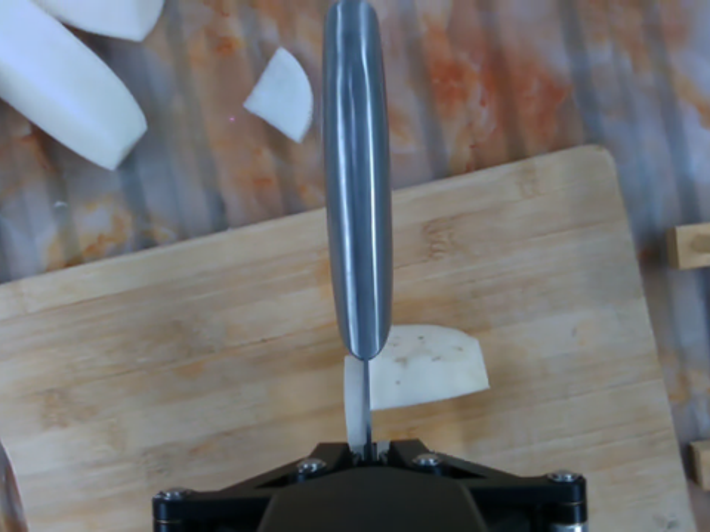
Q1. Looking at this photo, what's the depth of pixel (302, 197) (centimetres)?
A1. 35.2

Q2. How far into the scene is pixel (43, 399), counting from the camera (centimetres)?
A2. 34.6

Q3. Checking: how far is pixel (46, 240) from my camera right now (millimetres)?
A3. 362

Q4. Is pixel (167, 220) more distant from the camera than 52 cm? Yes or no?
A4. No.

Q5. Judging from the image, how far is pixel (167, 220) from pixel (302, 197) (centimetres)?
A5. 7.2

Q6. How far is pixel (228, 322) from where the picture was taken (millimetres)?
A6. 339

